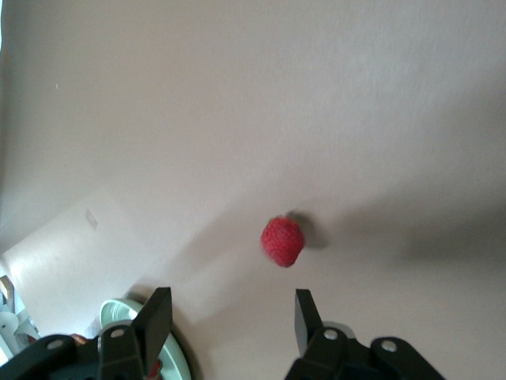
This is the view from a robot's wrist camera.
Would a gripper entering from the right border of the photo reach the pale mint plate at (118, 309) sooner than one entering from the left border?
No
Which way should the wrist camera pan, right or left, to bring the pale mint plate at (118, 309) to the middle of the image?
Left
